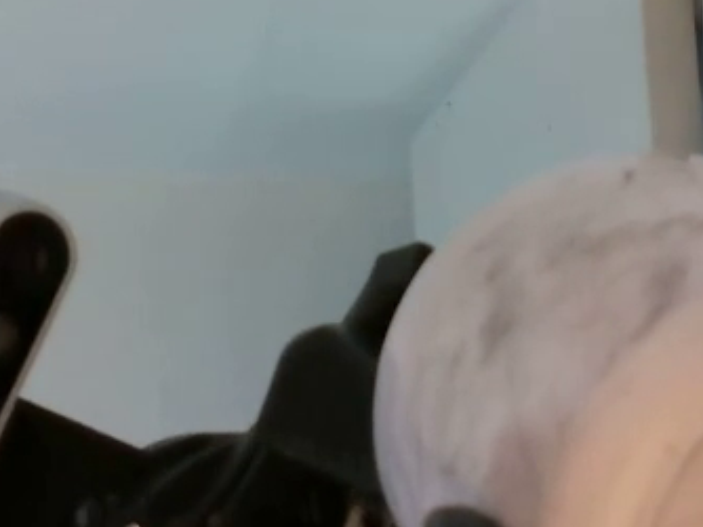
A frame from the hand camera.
From where the camera is, is pixel column 584, row 403 the more distant one compared to pixel column 182, row 226? Return a boolean.

False

Who's closer to the camera, pixel column 563, row 317 or pixel column 43, row 62?

The nearer one is pixel column 563, row 317.

What distance separates pixel column 110, row 313 from the camera?

Roughly 157.3 centimeters from the viewpoint.

need distance pixel column 563, row 317 to pixel column 584, row 403

Approximately 1.6 centimeters.

Report the depth value at pixel column 1, row 506.

Looks like 24.2 centimeters.

